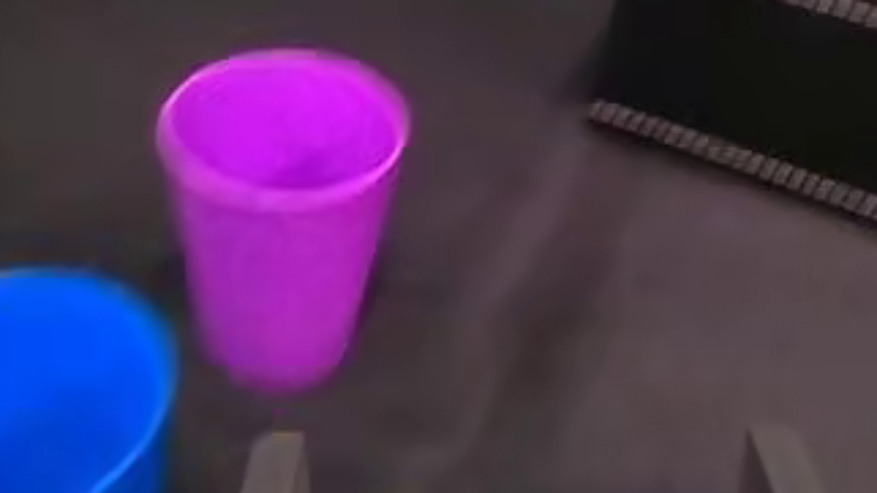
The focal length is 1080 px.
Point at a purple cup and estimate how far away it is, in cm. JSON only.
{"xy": [279, 142], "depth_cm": 32.3}
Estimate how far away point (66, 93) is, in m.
0.42
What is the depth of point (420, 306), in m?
0.35
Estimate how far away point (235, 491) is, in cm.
28.7
